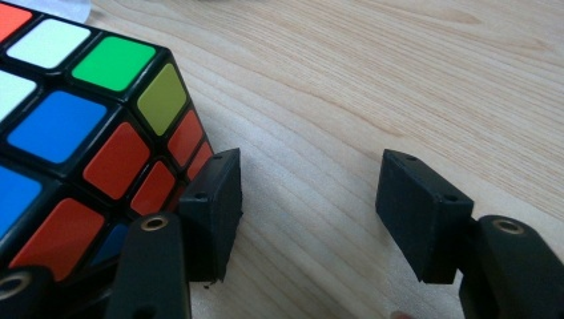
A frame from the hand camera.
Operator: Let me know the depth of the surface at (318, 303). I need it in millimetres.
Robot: It's 93 millimetres away.
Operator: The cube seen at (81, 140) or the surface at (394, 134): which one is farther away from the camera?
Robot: The farther one is the surface at (394, 134).
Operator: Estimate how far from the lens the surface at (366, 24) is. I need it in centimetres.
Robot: 15.7 centimetres from the camera.
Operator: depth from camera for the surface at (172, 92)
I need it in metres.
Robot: About 0.073 metres from the camera.
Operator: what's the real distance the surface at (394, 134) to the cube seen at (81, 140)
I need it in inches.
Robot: roughly 4.3 inches
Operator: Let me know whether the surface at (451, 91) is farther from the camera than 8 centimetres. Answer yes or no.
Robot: yes
